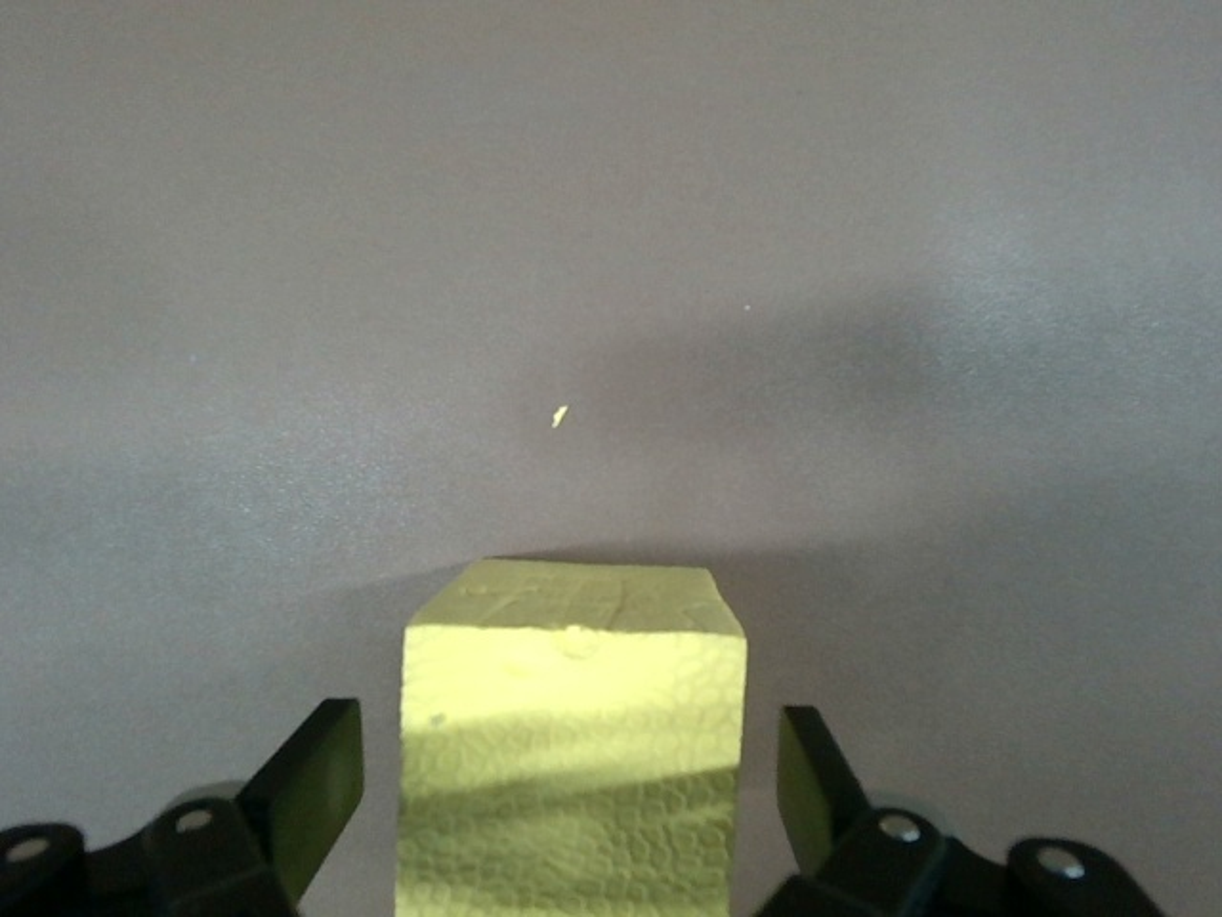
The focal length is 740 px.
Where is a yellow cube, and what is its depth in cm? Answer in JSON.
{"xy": [573, 746], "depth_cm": 12.8}
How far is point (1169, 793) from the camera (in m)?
0.191
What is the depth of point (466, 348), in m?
0.188
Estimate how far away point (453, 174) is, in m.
0.186
